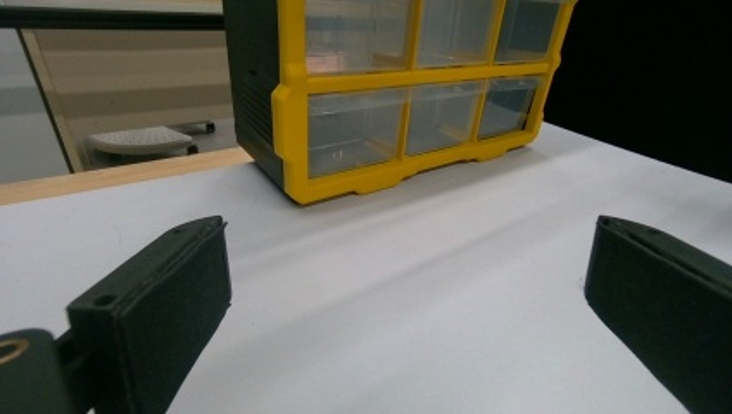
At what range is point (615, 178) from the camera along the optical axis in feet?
1.571

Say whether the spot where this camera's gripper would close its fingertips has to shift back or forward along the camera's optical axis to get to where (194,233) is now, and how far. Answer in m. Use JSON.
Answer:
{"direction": "back", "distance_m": 0.033}

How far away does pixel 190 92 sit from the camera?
4.399ft

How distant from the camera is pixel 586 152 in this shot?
54.9 cm

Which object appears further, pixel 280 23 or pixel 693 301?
pixel 280 23

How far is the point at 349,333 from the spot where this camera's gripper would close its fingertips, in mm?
144

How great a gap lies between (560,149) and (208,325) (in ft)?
1.919

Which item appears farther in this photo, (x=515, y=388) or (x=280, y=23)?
(x=280, y=23)

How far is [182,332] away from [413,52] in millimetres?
344

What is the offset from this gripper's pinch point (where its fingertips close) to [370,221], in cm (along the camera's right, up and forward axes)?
(-0.6, -0.6, 23.8)

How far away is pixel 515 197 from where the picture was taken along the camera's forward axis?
0.414m

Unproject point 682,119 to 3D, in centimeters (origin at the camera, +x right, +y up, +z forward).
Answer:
(76.1, 21.1, 89.4)

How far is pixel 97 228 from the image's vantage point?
12.27 inches

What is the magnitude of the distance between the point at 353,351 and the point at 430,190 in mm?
228

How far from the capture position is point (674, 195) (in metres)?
0.444

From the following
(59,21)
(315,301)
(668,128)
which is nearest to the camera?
(315,301)

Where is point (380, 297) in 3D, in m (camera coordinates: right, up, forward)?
(0.010, -0.064, 0.267)

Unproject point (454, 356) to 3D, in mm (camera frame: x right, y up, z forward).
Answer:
(54, -91, 228)

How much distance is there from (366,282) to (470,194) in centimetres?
19.0

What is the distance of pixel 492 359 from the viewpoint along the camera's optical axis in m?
0.228

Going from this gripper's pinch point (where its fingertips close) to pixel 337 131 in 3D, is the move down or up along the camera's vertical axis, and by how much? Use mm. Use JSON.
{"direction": "up", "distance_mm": 79}

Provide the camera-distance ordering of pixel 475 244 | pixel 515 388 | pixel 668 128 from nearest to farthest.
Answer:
1. pixel 515 388
2. pixel 475 244
3. pixel 668 128

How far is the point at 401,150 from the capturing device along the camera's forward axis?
1.341 ft

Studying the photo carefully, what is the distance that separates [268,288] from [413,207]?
0.172 meters

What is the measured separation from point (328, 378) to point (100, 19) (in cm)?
102.6

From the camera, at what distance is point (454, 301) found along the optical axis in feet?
0.883

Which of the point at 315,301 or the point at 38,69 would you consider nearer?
the point at 315,301
